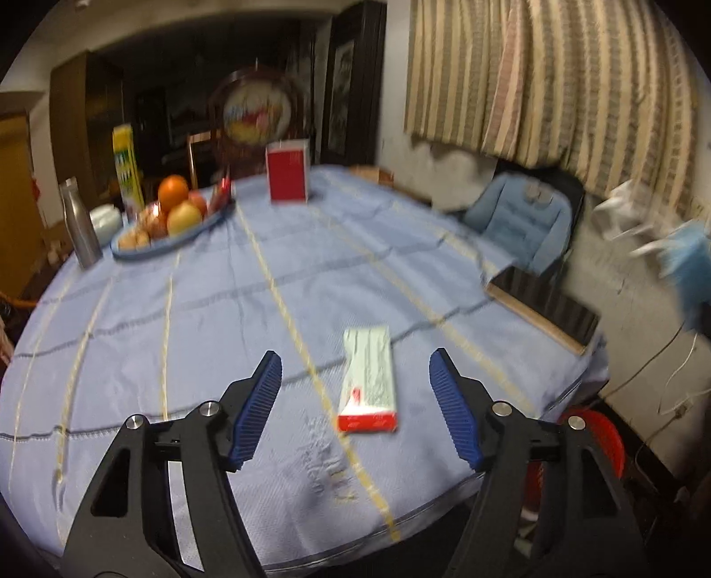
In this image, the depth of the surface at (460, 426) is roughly 7.6 cm.
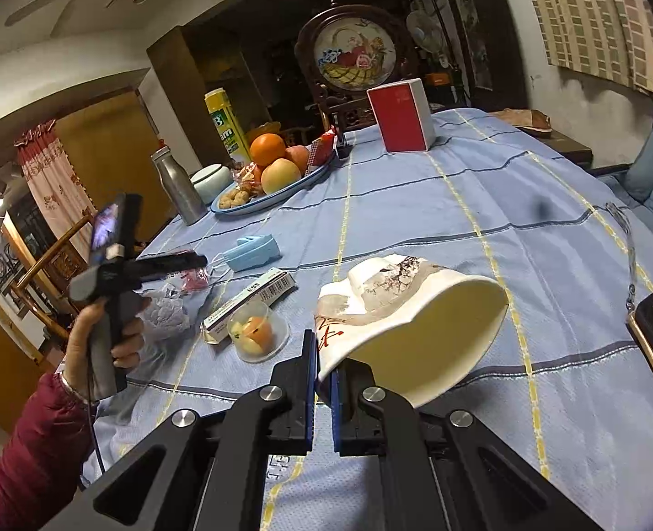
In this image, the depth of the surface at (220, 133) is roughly 69.3 cm.
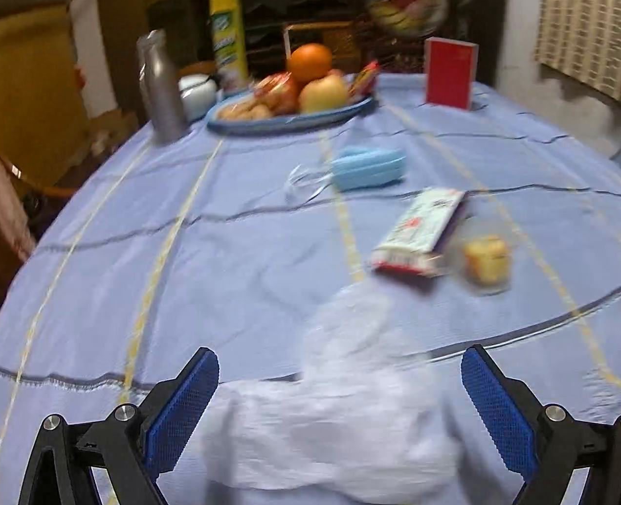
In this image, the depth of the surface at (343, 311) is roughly 15.1 cm.
